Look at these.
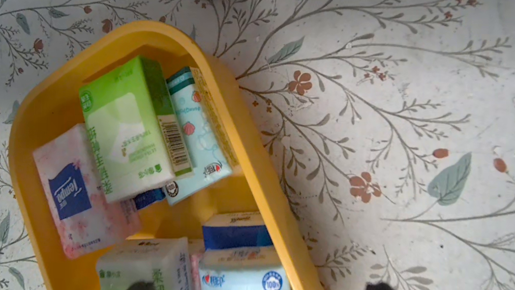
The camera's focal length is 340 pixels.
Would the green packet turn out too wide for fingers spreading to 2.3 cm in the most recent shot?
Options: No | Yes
Yes
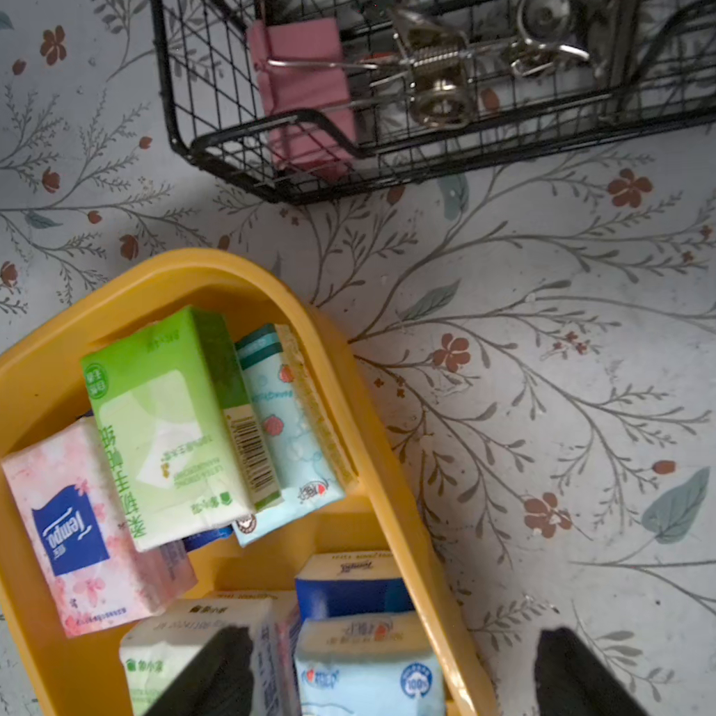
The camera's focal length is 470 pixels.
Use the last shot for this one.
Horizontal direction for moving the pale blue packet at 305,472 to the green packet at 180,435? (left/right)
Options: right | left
left
